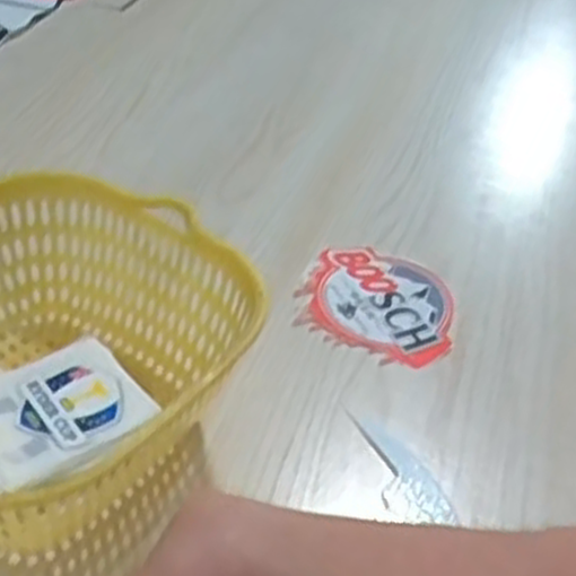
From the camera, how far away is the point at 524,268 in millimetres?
533

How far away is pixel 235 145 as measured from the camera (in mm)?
610

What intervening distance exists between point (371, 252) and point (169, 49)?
0.296 m

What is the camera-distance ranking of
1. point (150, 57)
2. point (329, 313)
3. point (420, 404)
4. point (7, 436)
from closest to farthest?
point (7, 436) → point (420, 404) → point (329, 313) → point (150, 57)

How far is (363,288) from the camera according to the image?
501 mm

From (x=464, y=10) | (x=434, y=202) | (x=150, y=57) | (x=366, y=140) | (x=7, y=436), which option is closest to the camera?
(x=7, y=436)

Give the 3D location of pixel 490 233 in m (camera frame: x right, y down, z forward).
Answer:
(0.131, -0.035, 0.557)

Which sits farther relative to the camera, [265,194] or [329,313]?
[265,194]

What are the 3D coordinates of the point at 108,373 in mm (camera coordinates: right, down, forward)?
(-83, 39, 409)

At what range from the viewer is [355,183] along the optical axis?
0.586m

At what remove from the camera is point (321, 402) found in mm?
430

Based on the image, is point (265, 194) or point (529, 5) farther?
point (529, 5)

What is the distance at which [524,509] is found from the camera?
39.8 cm

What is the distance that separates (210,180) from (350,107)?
147 mm

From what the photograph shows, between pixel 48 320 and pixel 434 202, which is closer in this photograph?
pixel 48 320

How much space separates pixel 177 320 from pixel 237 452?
7.0 cm

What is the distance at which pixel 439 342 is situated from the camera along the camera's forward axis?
46.9 cm

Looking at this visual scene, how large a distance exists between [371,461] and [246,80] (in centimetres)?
37.6

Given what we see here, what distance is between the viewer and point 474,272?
20.35 inches

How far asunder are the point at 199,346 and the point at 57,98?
309mm

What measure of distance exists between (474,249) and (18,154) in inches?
12.11

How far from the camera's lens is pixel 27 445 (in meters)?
0.371

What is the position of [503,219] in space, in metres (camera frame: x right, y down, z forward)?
(0.143, -0.045, 0.572)
